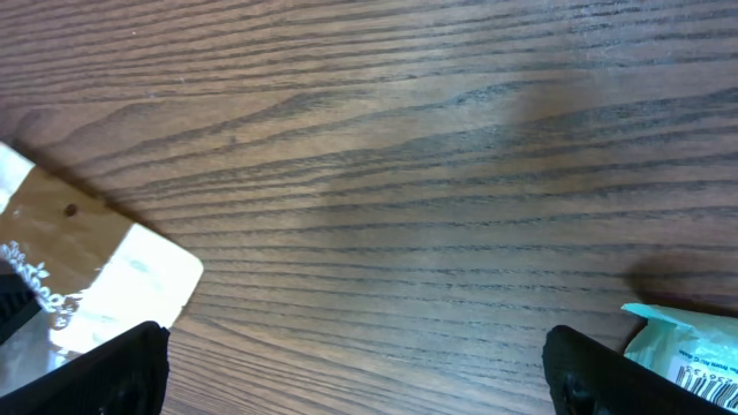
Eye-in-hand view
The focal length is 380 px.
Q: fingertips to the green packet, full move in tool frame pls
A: 9.4 cm right, 1.1 cm down, 1.1 cm forward
